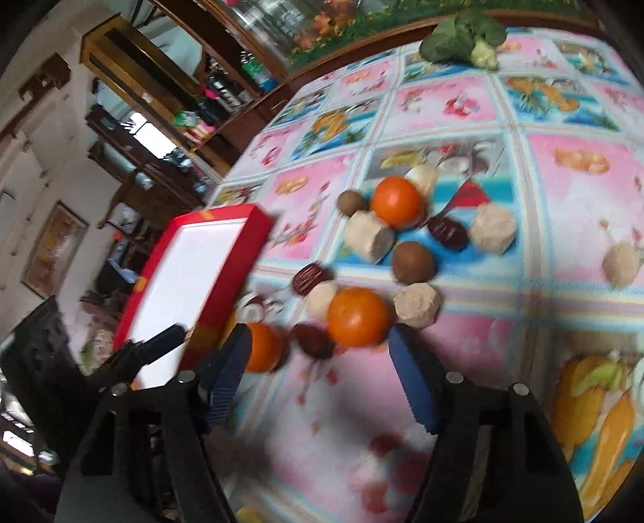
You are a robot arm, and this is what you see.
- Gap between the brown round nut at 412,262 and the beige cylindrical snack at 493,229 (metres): 0.023
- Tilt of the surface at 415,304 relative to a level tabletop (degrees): 6
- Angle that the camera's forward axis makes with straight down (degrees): 47
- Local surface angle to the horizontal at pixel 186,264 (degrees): 3
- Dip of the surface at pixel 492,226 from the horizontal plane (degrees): 9
